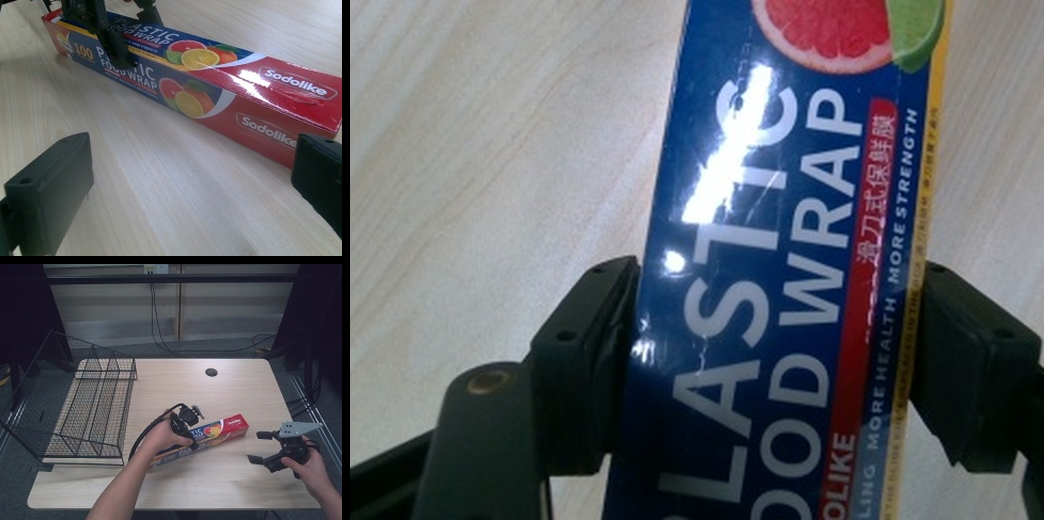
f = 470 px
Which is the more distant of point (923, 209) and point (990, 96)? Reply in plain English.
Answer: Point (990, 96), I'd say.
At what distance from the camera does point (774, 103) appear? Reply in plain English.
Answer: 73 mm.
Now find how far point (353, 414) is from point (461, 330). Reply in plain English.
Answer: That's roughly 33 mm.
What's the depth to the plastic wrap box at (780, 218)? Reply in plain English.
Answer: 71 mm, roughly.
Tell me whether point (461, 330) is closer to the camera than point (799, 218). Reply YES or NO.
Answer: NO.
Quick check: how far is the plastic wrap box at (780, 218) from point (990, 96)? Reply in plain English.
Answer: Somewhere around 118 mm.
